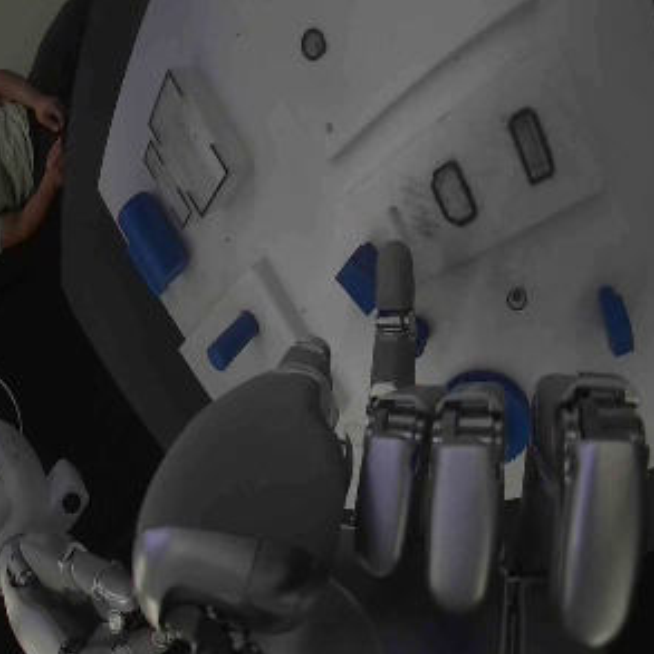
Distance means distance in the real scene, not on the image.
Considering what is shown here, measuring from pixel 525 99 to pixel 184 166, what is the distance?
17.6 cm

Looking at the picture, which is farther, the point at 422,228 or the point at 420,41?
the point at 422,228

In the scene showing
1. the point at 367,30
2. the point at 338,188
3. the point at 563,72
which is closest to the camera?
the point at 563,72

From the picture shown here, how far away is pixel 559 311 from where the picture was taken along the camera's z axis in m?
0.116

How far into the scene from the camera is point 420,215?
124mm

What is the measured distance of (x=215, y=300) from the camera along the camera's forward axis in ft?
0.717

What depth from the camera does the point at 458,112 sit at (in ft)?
0.318

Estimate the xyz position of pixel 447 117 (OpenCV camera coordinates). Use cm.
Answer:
(4.4, -6.4, 10.0)

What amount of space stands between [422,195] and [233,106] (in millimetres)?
108

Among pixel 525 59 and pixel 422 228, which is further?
pixel 422 228

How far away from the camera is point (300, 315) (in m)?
0.190

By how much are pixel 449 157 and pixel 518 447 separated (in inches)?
5.08

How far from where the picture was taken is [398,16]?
9.2 centimetres

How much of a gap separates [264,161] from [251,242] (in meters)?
0.042

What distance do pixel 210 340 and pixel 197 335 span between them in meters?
0.016

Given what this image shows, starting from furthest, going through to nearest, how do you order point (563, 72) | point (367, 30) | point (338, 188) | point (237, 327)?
point (237, 327)
point (338, 188)
point (367, 30)
point (563, 72)

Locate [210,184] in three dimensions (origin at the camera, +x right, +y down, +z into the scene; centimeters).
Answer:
(-6.7, -6.6, 16.2)

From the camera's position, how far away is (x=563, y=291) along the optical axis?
0.366ft

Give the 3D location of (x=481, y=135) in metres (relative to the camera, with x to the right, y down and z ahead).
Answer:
(0.056, -0.059, 0.097)

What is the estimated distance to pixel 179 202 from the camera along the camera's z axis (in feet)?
0.582

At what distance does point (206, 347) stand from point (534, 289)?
0.223 meters

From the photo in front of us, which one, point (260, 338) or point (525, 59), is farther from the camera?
point (260, 338)

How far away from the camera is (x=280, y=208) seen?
0.162 m
